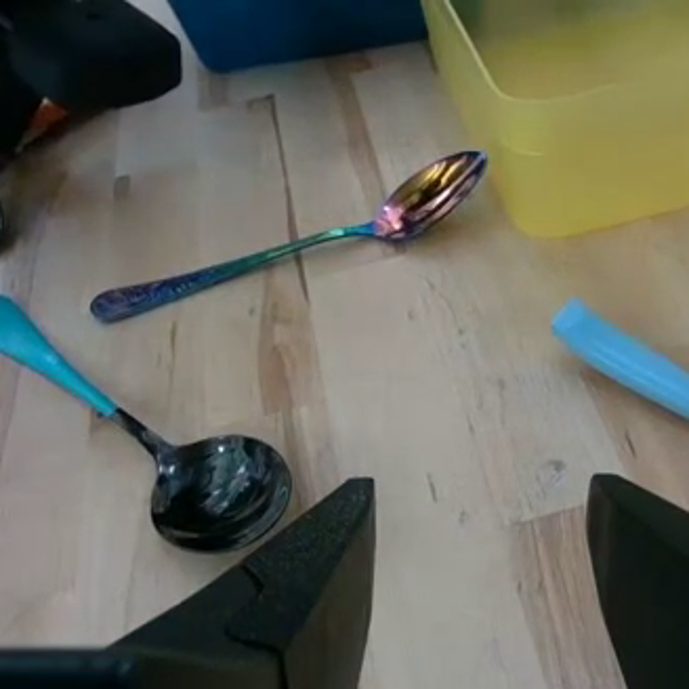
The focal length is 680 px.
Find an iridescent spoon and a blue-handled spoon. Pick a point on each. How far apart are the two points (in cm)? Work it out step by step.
Iridescent spoon: pixel (431, 192), depth ≈ 27.9 cm
Blue-handled spoon: pixel (221, 482), depth ≈ 20.7 cm
Difference in the image plane ≈ 12.7 cm
Depth difference = 27.9 - 20.7 = 7.2 cm
Straight-line distance = √(difference in the image plane² + depth difference²) = √(12.7² + 7.2²) = 14.6 cm
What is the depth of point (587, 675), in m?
0.177
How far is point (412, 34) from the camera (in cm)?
39.2
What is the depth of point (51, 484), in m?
0.235
